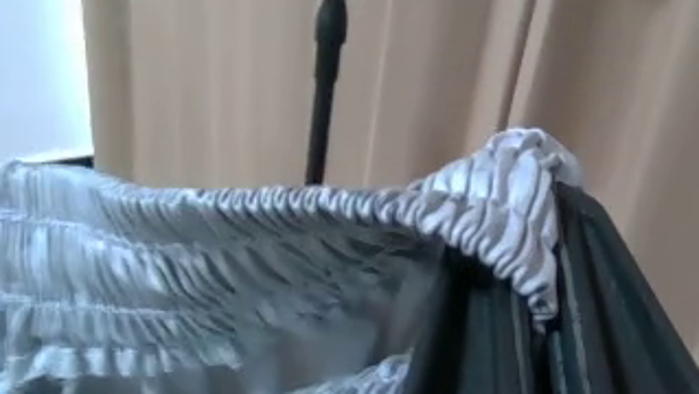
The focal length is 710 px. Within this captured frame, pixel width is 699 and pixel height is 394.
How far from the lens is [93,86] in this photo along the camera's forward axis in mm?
2026

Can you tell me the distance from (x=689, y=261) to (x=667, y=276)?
0.03 meters

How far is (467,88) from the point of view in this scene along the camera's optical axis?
917 mm

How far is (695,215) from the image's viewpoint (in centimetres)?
65.8

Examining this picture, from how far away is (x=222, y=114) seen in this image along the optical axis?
144.4cm

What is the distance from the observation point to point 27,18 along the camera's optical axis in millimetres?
1939

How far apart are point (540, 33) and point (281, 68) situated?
0.57m

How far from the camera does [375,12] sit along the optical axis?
95.0cm

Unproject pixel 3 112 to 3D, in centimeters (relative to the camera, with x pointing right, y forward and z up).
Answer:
(-87.5, 201.3, 21.3)

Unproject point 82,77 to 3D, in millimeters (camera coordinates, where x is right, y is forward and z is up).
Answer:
(-708, 2089, 320)

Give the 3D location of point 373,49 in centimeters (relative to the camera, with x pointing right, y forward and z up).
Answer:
(3.6, 97.5, 19.9)

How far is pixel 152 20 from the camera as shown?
63.88 inches

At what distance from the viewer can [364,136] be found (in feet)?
3.43

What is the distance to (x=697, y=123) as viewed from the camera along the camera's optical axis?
626 millimetres

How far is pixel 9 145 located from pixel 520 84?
5.545 ft
